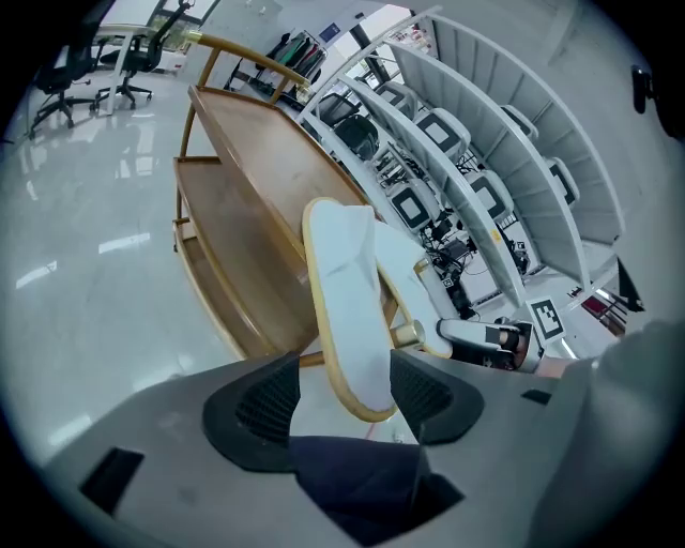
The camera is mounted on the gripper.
How do the point at [311, 261] and the point at [416, 133] compare, which is closer to the camera? Use a full sentence.
In this photo, of the point at [311, 261] and the point at [416, 133], the one closer to the camera is the point at [311, 261].
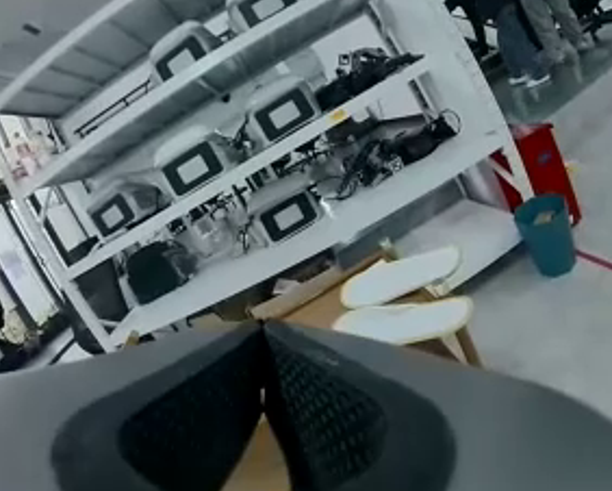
How do the point at [537, 353] and the point at [103, 296] compare, which is closer to the camera? Use a full sentence.
In this photo, of the point at [537, 353] and the point at [103, 296], the one closer to the camera is the point at [537, 353].
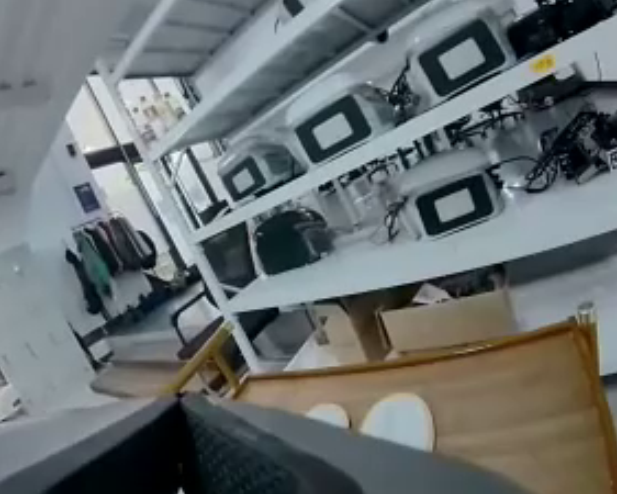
How do the point at [146, 378] and the point at [115, 203] compare, which is closer to the camera? Use a full sentence.
In this photo, of the point at [146, 378] and the point at [115, 203], the one closer to the camera is the point at [146, 378].
